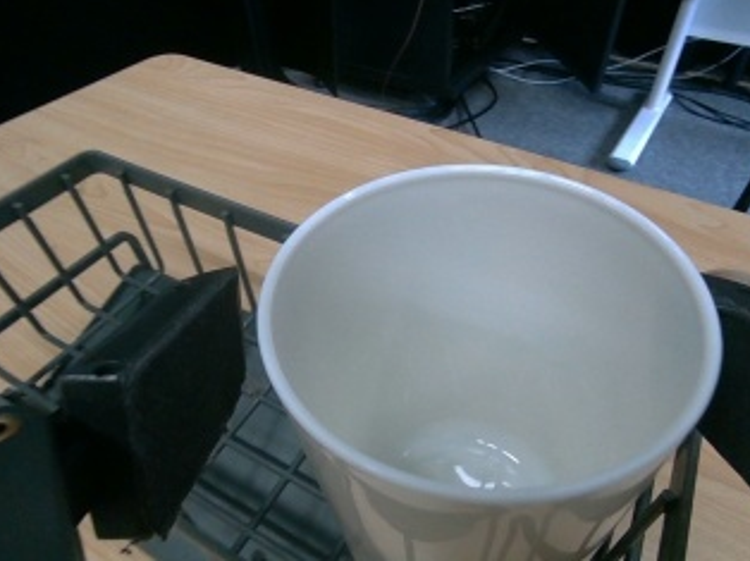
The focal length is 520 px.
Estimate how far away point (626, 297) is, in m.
0.108
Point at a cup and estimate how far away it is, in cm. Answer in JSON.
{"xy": [493, 311], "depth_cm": 13.2}
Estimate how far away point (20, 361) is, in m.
0.259
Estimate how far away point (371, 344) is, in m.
0.127
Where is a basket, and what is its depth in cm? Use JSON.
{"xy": [72, 244], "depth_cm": 32.3}
